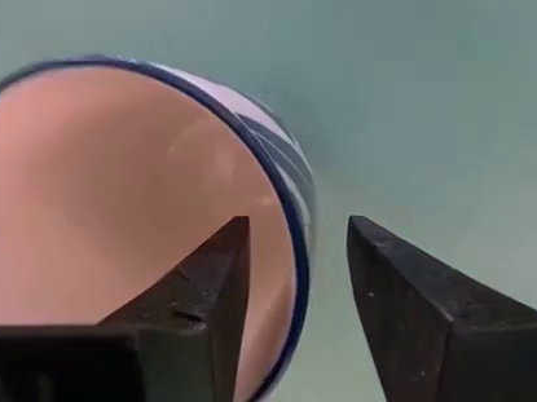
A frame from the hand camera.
- My hand camera: how far up or down to the printed white mug at (42, 225) from my aim? Tell me briefly.
- Approximately 0.8cm up.
- Must the end effector translate rightward to align with the printed white mug at (42, 225)?
- No.
